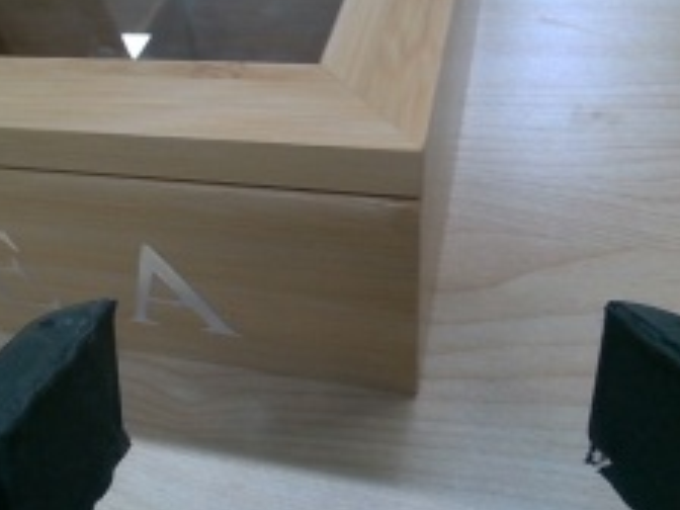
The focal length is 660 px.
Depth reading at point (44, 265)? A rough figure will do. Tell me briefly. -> Somewhere near 7 inches.
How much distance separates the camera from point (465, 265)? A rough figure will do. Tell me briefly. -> Maybe 8 inches.
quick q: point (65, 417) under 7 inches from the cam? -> Yes
